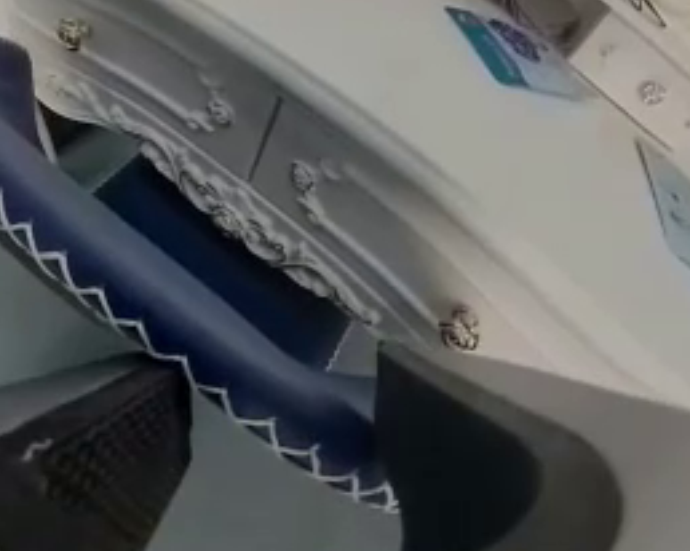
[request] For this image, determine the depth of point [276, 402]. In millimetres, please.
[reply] 93 millimetres
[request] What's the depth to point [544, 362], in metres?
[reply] 0.288 metres
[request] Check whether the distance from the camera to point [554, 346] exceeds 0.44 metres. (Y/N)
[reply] N
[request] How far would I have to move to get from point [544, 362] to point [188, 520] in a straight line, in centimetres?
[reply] 74.2 centimetres
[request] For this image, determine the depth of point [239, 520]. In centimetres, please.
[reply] 77.4 centimetres
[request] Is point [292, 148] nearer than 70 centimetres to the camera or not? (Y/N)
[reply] Y
